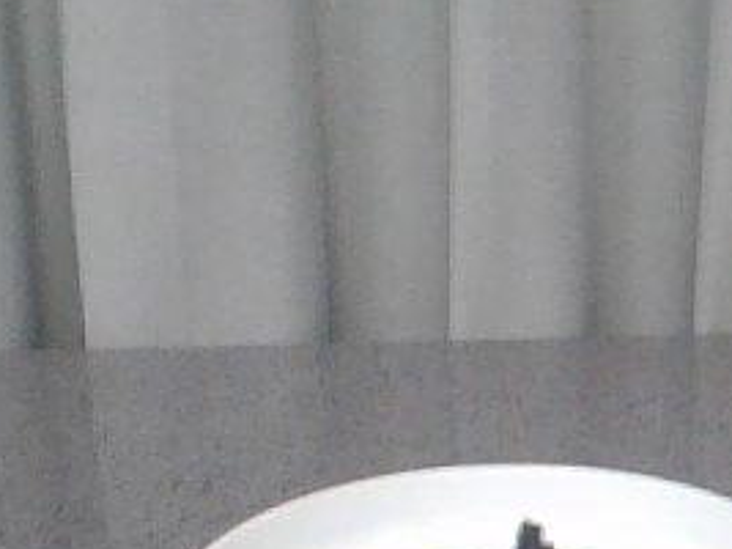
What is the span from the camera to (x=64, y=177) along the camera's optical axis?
0.74 metres

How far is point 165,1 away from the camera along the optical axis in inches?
27.68

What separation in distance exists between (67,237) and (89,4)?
125 millimetres

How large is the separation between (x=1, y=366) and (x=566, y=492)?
37.4cm

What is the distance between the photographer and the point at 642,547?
16.81 inches

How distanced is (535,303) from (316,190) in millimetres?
131

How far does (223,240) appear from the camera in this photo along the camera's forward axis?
725mm

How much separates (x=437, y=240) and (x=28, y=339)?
0.746 ft

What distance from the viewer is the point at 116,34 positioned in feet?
2.32

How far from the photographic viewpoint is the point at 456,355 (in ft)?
2.30

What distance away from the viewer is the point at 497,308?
0.72 m

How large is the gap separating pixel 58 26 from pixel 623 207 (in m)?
0.31

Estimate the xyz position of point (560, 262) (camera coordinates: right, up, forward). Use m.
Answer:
(0.104, 0.007, 0.716)

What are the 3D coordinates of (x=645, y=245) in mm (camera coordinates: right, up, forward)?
(152, 16, 722)

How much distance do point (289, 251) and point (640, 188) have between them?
0.19 metres

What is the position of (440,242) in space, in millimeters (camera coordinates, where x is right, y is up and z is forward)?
(40, 17, 727)

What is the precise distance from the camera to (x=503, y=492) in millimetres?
460

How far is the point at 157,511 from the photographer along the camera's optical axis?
50.2cm
